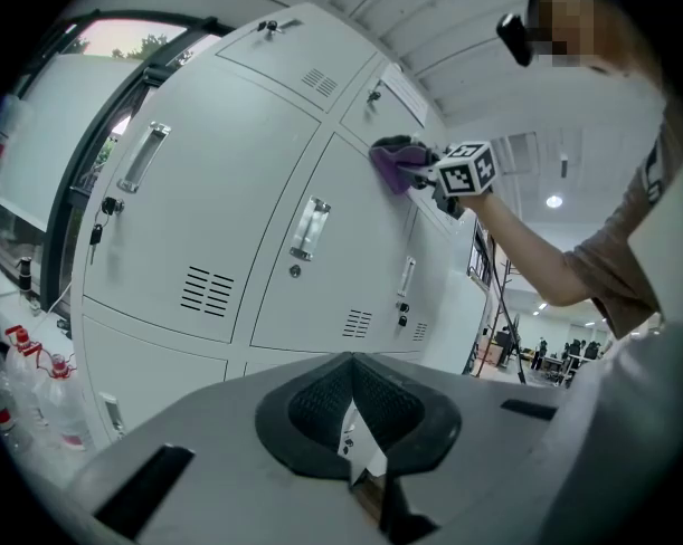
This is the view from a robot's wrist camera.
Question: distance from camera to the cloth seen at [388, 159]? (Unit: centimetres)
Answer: 32.1 cm

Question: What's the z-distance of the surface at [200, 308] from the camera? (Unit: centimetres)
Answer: 20.4 cm

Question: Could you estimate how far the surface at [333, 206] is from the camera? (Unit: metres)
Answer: 0.299 m

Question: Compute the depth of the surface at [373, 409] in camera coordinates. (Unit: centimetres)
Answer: 7.9 cm

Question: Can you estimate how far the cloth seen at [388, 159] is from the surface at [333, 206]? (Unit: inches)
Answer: 6.8 in

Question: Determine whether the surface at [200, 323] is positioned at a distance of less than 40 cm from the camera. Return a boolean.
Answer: true

